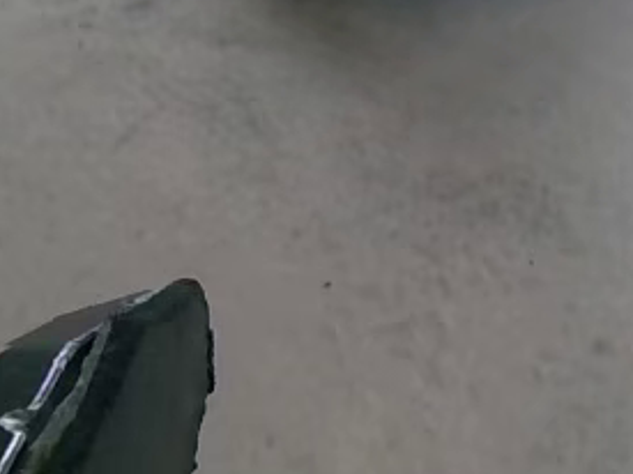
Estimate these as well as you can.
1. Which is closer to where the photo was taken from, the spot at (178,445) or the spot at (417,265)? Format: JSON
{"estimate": "spot at (178,445)"}
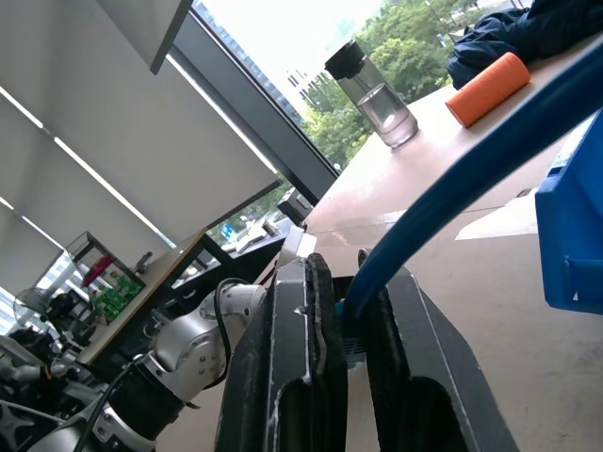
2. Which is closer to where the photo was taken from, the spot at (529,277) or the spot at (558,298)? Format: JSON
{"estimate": "spot at (558,298)"}
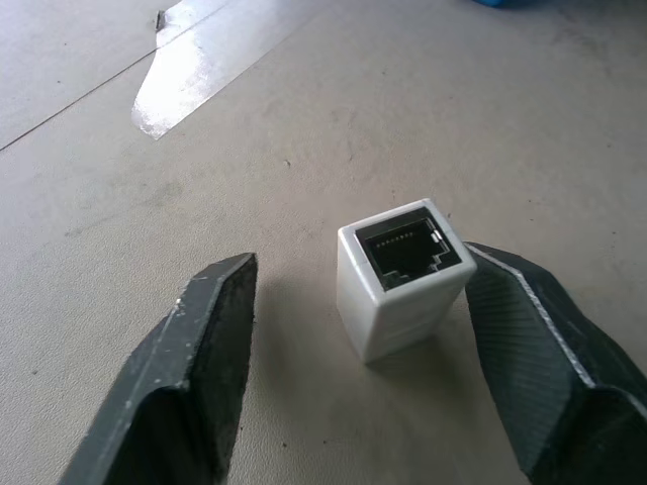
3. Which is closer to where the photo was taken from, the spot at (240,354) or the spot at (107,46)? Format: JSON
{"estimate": "spot at (240,354)"}
